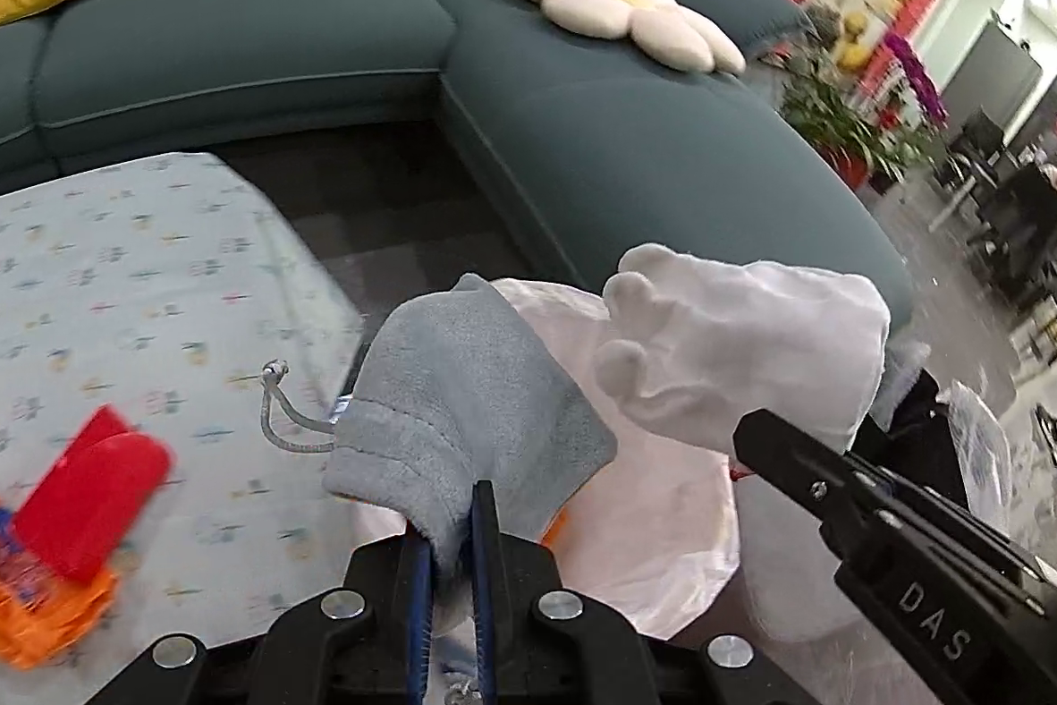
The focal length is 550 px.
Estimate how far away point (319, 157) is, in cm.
110.2
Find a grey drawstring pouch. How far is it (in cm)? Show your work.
Position in the image: (461, 397)
Endpoints: (368, 348), (550, 520)
Span in pixels = sqrt((550 - 368)^2 + (520 - 348)^2) = 250 px
Physical span ≈ 6.3 cm
Depth = focal length * physical span / span in pixels = 550 * 6.3 / 250 = 13.9 cm
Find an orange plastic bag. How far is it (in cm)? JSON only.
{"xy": [20, 624], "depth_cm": 18.2}
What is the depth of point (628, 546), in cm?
40.9
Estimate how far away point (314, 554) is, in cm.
27.1
